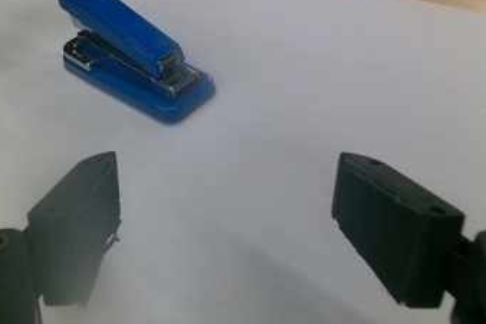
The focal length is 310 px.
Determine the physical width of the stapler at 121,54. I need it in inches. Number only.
2.3

